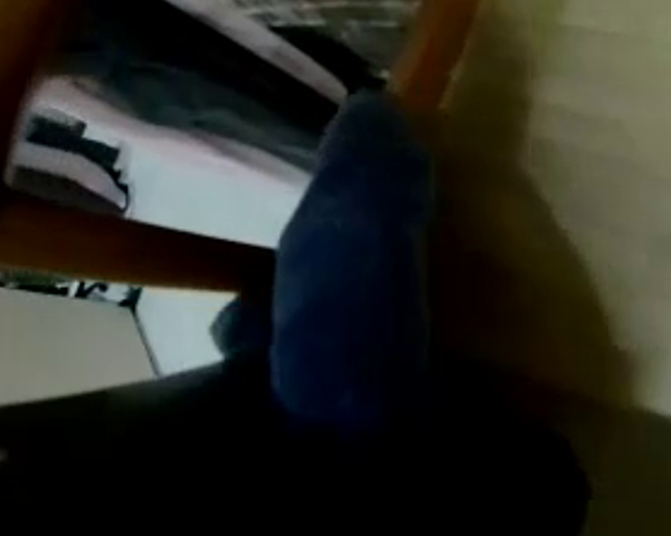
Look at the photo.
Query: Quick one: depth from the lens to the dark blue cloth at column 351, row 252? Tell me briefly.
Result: It's 8.1 cm away.
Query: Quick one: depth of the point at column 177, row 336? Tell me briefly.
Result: It's 156.8 cm away.
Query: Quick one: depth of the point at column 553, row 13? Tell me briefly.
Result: It's 9.2 cm away.
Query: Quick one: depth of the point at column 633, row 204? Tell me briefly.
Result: It's 8.1 cm away.
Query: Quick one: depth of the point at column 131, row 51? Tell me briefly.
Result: It's 34.9 cm away.
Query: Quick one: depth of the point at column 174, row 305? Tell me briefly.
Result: It's 161.3 cm away.
